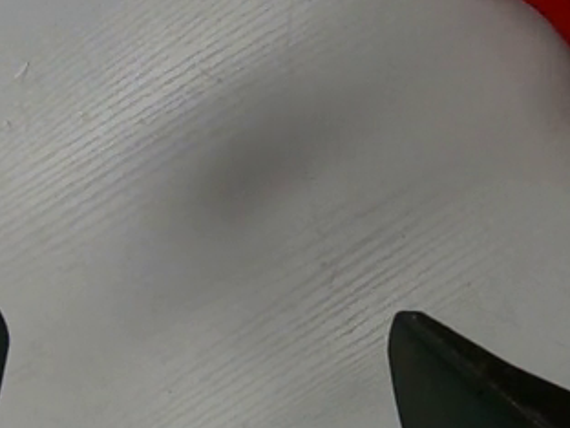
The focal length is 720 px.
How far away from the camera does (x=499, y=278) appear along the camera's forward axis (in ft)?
0.97

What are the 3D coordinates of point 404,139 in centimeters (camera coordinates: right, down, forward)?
(4.6, -2.8, 28.3)

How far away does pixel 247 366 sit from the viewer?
29.4cm

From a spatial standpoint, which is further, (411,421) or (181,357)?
(181,357)

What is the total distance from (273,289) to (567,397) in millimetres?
198

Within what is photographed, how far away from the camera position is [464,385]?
4.17 inches

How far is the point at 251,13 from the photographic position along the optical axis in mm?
271

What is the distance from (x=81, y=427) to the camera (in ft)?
0.96

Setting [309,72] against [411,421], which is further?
[309,72]

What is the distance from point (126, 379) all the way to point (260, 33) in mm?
149

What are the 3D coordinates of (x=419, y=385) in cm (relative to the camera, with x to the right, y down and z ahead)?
(2.4, 3.1, 13.1)

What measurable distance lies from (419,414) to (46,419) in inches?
8.33

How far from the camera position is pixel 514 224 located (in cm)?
29.1

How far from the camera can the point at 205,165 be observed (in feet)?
0.92

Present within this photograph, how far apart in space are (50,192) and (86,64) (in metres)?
0.05

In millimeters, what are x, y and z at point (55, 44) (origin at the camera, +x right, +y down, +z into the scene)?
(-88, -64, 268)

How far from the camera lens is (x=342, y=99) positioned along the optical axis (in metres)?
0.28

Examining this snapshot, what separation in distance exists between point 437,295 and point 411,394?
0.535ft

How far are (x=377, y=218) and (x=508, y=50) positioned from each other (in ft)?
0.26

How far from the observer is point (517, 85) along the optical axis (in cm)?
28.2
